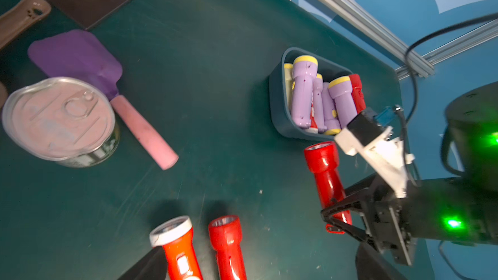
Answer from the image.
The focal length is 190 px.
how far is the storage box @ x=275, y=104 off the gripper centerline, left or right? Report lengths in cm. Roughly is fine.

3 centimeters right

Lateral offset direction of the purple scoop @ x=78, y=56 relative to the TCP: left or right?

Left

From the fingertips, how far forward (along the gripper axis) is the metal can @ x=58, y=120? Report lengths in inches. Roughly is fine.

4 inches

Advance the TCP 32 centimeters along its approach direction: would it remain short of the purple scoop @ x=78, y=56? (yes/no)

No

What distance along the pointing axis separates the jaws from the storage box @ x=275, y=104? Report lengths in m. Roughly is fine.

0.28 meters

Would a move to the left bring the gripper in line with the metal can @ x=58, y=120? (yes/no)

Yes

